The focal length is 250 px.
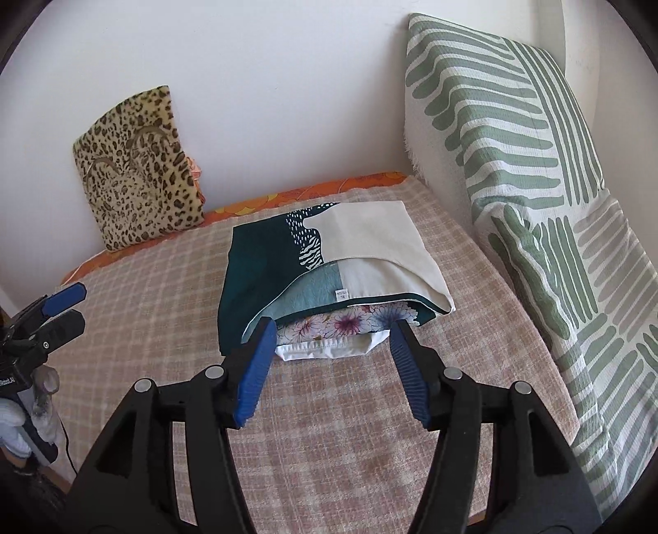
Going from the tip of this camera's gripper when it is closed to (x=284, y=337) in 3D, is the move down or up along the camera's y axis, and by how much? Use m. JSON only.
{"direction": "down", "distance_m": 0.046}

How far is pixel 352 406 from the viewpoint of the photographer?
233 millimetres

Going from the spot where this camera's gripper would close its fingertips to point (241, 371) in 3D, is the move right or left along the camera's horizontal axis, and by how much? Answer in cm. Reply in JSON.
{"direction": "left", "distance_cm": 3.0}

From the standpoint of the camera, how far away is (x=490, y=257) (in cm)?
39.5

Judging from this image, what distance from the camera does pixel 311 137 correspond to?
0.56 m

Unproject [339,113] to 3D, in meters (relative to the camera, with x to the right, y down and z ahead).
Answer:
(0.019, -0.345, 0.531)

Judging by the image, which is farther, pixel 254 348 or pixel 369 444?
pixel 369 444

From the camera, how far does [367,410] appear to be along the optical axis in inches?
8.95

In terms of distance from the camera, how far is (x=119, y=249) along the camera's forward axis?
0.52 m

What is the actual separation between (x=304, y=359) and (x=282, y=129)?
0.50 meters

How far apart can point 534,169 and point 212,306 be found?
0.68 meters

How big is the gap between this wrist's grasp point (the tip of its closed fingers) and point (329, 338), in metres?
0.14

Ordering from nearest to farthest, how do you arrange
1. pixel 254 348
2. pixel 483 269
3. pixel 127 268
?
pixel 254 348 < pixel 483 269 < pixel 127 268

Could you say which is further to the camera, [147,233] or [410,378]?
[147,233]

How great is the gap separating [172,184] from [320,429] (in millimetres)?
541

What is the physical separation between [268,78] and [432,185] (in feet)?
1.42

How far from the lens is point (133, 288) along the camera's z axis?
40.5cm

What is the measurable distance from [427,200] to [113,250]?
2.643ft

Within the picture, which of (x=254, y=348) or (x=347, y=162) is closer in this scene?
(x=254, y=348)

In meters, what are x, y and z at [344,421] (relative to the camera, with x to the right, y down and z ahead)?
(0.013, 0.166, 0.222)

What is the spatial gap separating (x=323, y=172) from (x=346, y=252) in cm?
37.9

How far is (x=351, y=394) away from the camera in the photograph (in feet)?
0.80

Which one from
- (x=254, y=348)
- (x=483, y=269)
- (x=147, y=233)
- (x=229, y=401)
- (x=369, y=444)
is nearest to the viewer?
(x=229, y=401)

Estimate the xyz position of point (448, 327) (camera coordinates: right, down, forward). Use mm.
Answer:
(145, 84, 281)

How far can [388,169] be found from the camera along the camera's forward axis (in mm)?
643

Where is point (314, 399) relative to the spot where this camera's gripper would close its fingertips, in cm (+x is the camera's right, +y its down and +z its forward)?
(-1.8, 11.4, 11.4)

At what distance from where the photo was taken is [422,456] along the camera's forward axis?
0.18 meters
